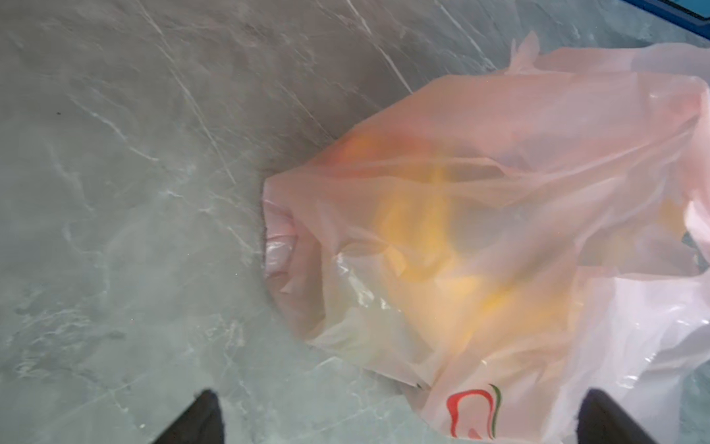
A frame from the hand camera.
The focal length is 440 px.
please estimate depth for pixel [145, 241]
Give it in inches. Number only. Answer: 15.3
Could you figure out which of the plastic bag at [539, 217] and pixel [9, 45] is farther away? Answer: pixel [9, 45]
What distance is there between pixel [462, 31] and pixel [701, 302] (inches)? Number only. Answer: 18.2
